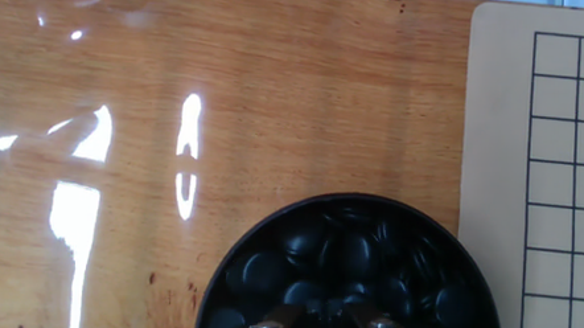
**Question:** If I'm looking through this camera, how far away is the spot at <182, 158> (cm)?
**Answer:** about 30.8 cm

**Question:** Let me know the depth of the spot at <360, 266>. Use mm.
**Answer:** about 265 mm

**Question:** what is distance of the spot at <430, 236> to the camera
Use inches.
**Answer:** about 10.3 in

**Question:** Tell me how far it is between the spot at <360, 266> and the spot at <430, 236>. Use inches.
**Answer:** about 1.3 in

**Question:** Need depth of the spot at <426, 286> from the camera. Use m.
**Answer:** about 0.265 m

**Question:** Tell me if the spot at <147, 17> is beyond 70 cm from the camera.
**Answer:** no

